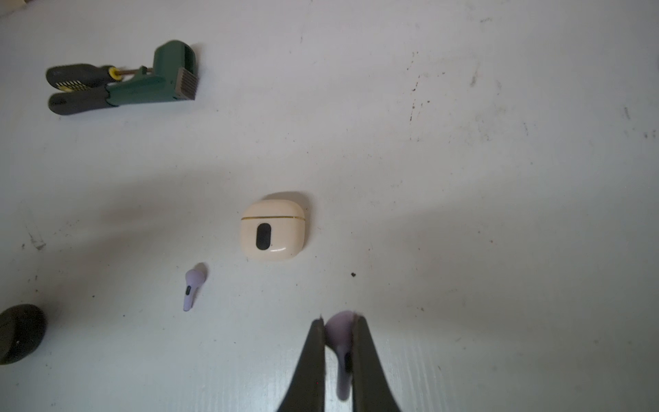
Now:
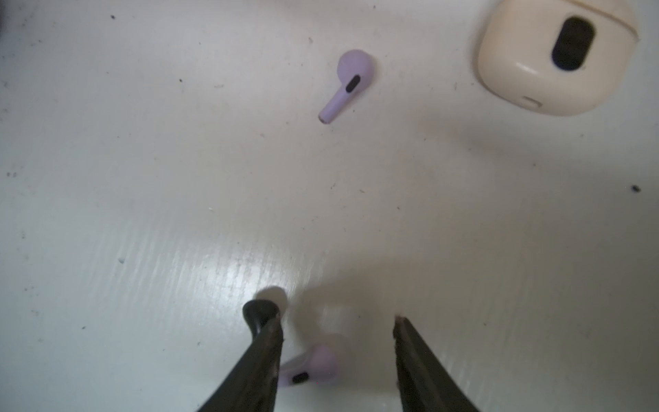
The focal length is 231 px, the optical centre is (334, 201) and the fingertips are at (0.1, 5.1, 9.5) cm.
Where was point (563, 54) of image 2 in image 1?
[261, 242]
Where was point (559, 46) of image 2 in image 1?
[258, 239]
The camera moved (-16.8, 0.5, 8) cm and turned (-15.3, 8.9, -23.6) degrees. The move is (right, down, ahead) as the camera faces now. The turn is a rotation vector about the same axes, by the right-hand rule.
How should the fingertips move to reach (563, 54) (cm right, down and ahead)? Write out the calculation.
In image 1: (261, 242)
Lens distortion: small
Corrected for the turn = (261, 242) rotated by (15.3, -8.9, 23.6) degrees = (221, 139)
Disparity in x = 221 - 563 = -342 px
Pixels from centre = 221 - 334 = -113 px
Depth = (focal length * move right - pixels from centre * move ahead) / disparity = (231 * (-16.8) - (-113) * 8) / (-342) = (-3880.8 - (-904)) / (-342) = -2976.8 / (-342) = 8.7 cm
Right of the camera ≈ 8.7 cm
Down from the camera ≈ -5.2 cm
Offset = (right, down, depth) - fingertips = (8.7, -5.2, 8.7) - (0.1, 5.1, 9.5) = (8.6, -10.3, -0.8) cm
If I closed now, would that point be between the fingertips? no
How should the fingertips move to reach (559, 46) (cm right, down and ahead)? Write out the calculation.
In image 1: (258, 239)
Lens distortion: small
Corrected for the turn = (258, 239) rotated by (15.3, -8.9, 23.6) degrees = (219, 135)
Disparity in x = 219 - 559 = -340 px
Pixels from centre = 219 - 334 = -115 px
Depth = (focal length * move right - pixels from centre * move ahead) / disparity = (231 * (-16.8) - (-115) * 8) / (-340) = (-3880.8 - (-920)) / (-340) = -2960.8 / (-340) = 8.7 cm
Right of the camera ≈ 8.5 cm
Down from the camera ≈ -5.5 cm
Offset = (right, down, depth) - fingertips = (8.5, -5.5, 8.7) - (0.1, 5.1, 9.5) = (8.4, -10.6, -0.8) cm
If I closed now, would that point be between the fingertips? no
